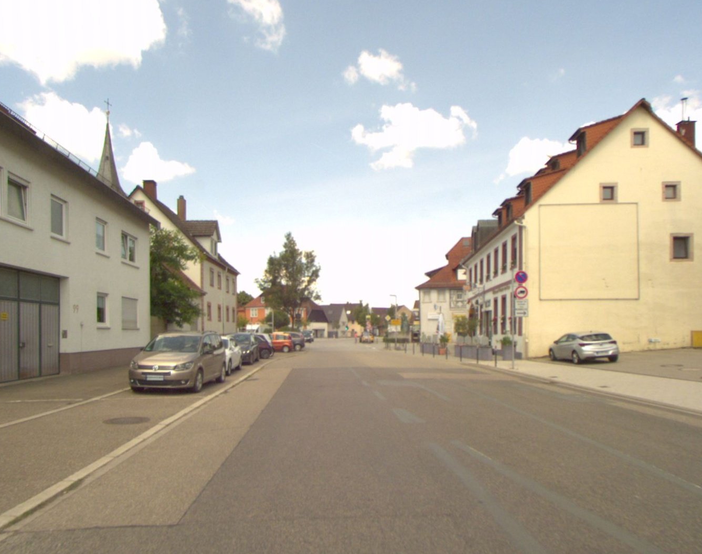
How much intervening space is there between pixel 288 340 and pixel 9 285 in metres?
24.1

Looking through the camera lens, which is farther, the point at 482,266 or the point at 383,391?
the point at 482,266

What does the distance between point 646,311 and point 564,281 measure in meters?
4.54

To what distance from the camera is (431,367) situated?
989 inches

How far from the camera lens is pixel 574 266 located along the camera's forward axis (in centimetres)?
2666

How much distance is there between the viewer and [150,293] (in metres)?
23.8

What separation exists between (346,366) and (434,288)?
41498 mm

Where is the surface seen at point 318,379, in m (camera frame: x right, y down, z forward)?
(-1.16, 3.68, 16.54)

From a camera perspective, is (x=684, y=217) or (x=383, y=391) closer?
(x=383, y=391)

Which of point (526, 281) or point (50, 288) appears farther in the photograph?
point (526, 281)

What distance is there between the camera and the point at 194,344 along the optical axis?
44.2 ft

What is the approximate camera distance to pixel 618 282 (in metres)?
26.4

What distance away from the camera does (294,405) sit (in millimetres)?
10613

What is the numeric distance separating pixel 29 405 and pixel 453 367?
793 inches

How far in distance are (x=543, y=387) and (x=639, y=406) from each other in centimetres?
490

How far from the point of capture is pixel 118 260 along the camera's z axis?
20.2 meters

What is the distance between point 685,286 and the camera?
86.1 ft

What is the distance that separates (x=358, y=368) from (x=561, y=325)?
11784mm

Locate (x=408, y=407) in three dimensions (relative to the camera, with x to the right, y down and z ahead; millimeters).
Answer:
(1293, 2986, 10586)

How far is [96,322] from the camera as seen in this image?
17.8 metres

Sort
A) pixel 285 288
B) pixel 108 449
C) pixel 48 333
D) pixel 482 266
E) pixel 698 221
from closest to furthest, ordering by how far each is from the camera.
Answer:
pixel 108 449, pixel 48 333, pixel 698 221, pixel 482 266, pixel 285 288

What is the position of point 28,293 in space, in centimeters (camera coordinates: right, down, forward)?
(-992, 53, 1428)

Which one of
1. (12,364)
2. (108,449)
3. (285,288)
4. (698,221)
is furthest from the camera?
(285,288)
